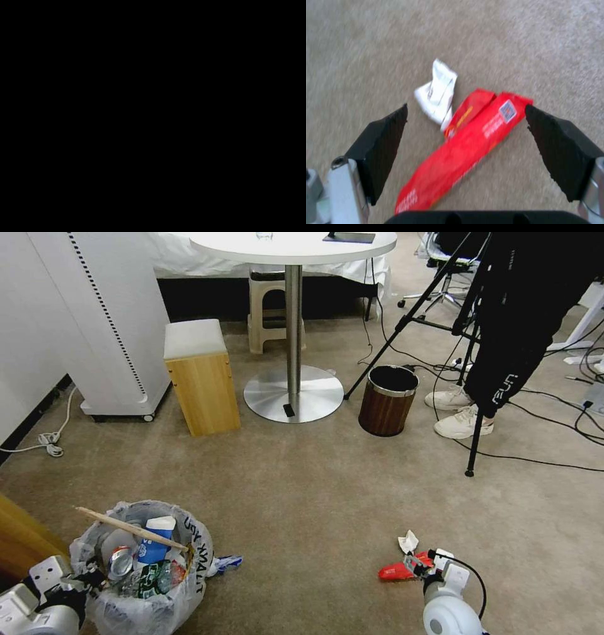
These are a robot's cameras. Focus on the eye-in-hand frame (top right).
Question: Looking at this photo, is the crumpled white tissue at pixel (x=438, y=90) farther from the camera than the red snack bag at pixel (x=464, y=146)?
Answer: Yes

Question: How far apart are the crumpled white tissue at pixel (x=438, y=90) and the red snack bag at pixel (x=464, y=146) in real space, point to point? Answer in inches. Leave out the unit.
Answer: 3.6

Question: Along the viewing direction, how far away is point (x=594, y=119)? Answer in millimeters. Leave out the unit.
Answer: 254

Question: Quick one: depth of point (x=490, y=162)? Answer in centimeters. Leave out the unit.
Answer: 24.8

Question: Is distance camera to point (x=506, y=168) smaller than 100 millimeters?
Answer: No

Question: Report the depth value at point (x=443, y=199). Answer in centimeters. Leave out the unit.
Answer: 23.7

